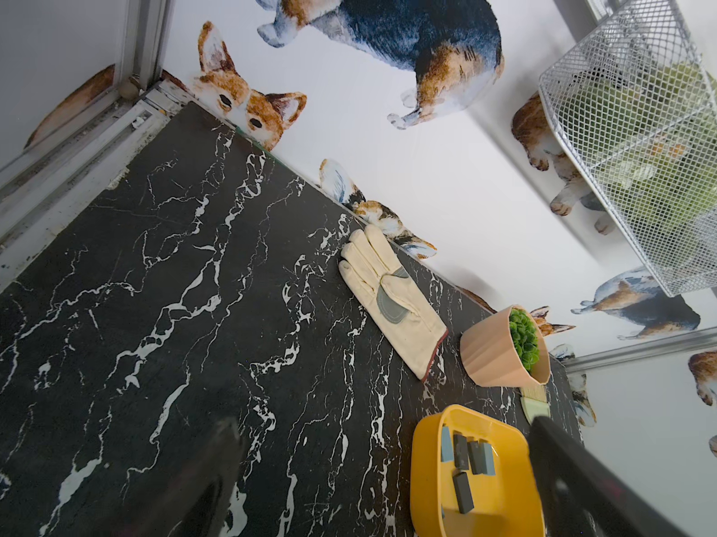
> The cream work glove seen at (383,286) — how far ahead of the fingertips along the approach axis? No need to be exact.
Moving straight along its axis, the tool tip reaches the level of the cream work glove seen at (383,286) after 15in.
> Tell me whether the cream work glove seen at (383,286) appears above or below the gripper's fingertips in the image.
The cream work glove seen at (383,286) appears above the gripper's fingertips in the image.
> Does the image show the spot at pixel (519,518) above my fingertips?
No.
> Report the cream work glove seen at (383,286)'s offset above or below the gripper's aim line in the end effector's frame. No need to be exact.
The up/down offset of the cream work glove seen at (383,286) from the tool axis, in the end effector's frame, is 7in down.
